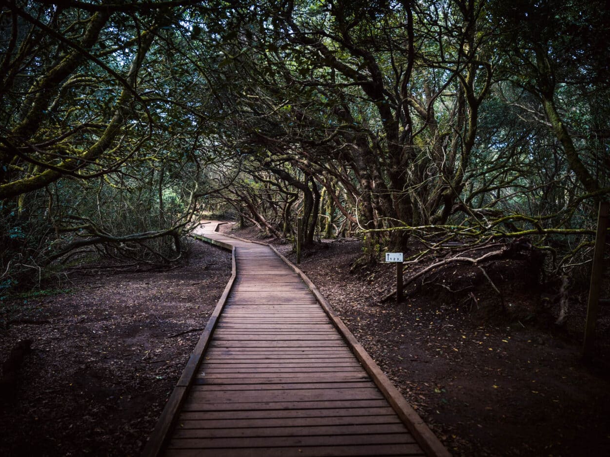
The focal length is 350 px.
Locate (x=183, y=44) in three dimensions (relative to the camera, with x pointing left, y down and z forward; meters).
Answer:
(2.46, -3.73, 7.00)

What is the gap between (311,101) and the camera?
578 cm

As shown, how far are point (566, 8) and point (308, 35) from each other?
4425 millimetres

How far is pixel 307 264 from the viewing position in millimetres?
11539

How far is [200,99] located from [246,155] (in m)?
5.37

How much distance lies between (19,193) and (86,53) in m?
3.95

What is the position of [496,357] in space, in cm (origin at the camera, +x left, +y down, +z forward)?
(-222, 150, 412)

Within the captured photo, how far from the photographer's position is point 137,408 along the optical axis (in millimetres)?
3159

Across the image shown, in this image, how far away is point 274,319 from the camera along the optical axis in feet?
19.2

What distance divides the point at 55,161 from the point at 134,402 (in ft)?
17.6

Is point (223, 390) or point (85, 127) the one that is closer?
point (223, 390)

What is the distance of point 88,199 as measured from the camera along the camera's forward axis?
10871mm

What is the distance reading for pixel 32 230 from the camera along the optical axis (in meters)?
7.05

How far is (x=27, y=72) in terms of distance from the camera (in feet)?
19.3

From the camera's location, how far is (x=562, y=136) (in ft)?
20.2

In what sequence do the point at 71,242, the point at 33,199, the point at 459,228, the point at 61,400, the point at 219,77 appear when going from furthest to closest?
the point at 71,242 → the point at 33,199 → the point at 459,228 → the point at 219,77 → the point at 61,400

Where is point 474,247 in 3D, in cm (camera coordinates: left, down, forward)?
(-272, 30, 571)

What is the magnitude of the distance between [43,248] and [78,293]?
1.23 m

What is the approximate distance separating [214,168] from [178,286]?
11.8 metres

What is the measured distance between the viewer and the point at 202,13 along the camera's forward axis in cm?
314

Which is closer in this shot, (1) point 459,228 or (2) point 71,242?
(1) point 459,228

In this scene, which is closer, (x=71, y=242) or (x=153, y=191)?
(x=71, y=242)

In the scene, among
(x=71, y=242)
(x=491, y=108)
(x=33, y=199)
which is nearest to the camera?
(x=33, y=199)
